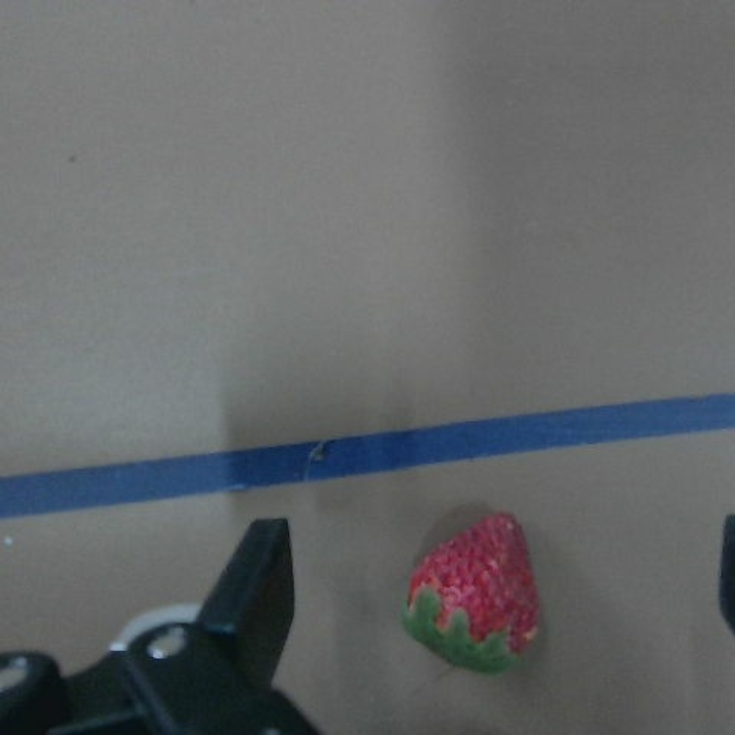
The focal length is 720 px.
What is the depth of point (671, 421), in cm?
19.3
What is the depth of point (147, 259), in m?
0.164
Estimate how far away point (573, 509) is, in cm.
19.1
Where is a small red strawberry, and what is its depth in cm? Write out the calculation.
Location: (473, 590)
Edges: (429, 648), (527, 550)
Apparent size = √((527 - 429)² + (648 - 550)²) = 139 px
Actual size ≈ 3.3 cm
Depth = focal length · actual size / apparent size = 720 · 3.3 / 139 = 17.1 cm
